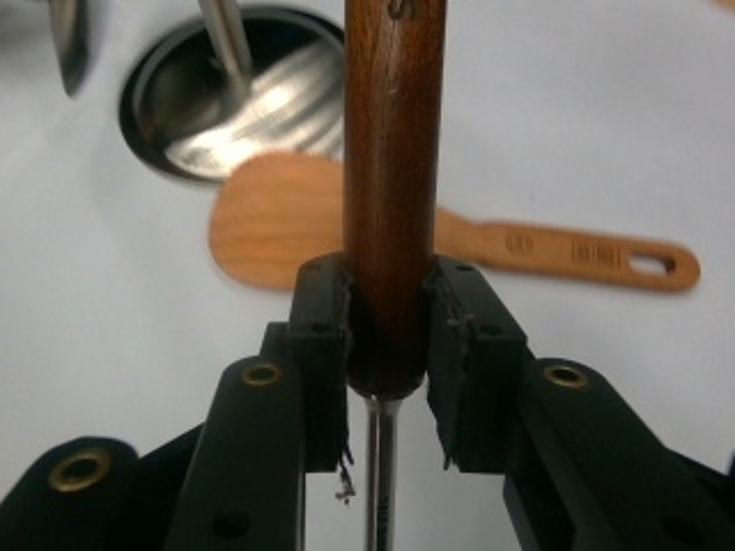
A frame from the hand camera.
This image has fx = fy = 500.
Which of the point at (579, 448) and the point at (311, 288) is at the front, depth-wise?
Answer:
point at (579, 448)
Which one is deeper in the image, the point at (582, 237) or the point at (398, 30)?
Answer:
point at (582, 237)
Report the depth value at the point at (717, 242). I need it in centimetres. Roughly is fine. Just the number.
Answer:
24
